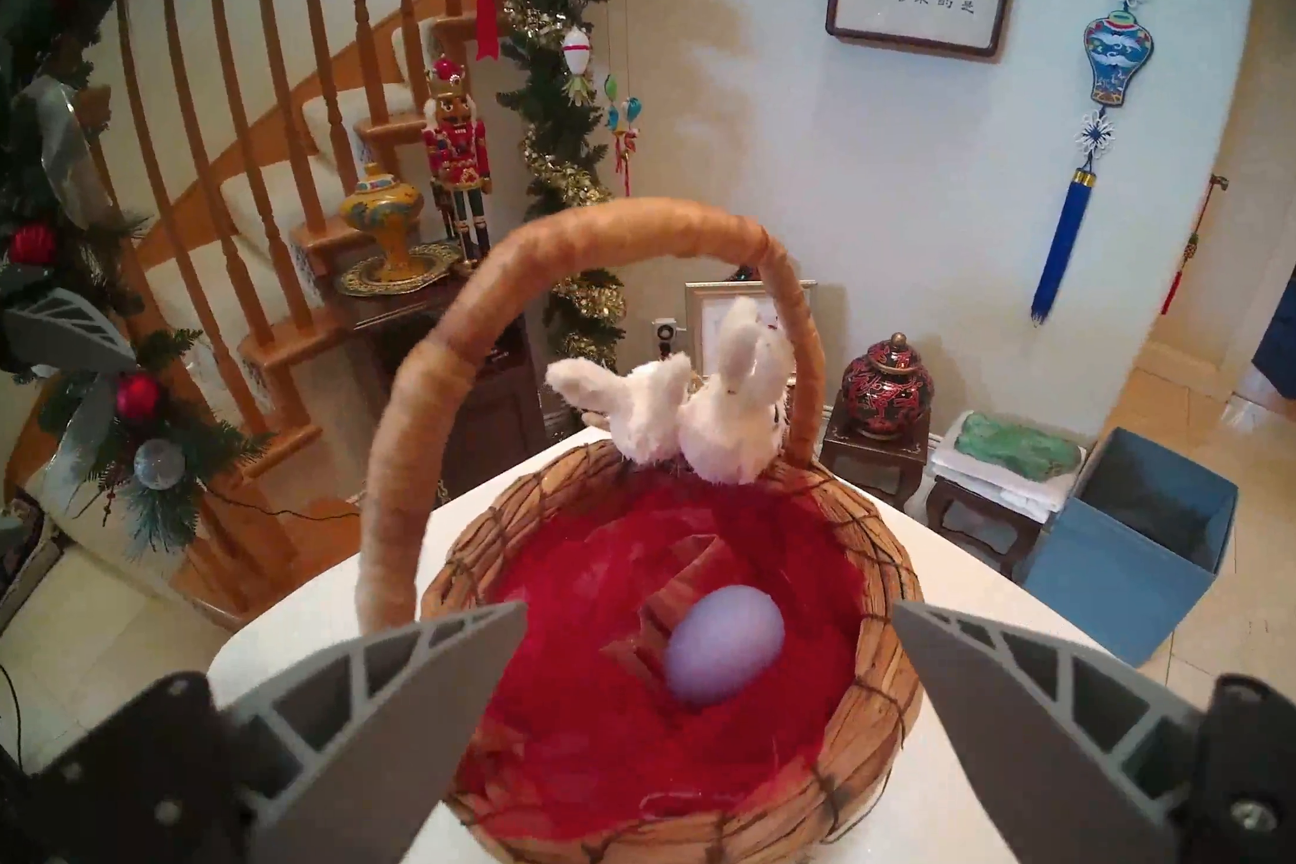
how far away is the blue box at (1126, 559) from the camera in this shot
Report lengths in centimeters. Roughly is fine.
About 108 centimeters.

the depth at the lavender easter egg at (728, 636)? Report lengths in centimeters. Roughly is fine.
About 22 centimeters.

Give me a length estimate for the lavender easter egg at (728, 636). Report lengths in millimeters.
About 53 millimeters.

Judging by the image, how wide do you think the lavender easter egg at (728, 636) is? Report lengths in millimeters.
About 36 millimeters.

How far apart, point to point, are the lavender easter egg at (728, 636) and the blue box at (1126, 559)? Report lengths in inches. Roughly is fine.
About 48 inches.

